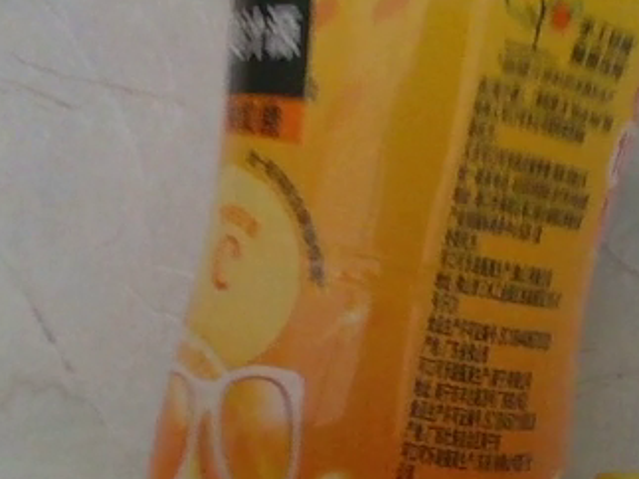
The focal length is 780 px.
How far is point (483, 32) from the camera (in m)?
0.087
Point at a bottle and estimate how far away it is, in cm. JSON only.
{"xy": [418, 280], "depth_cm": 9.1}
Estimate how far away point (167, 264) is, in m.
0.169
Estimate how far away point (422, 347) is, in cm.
9.1
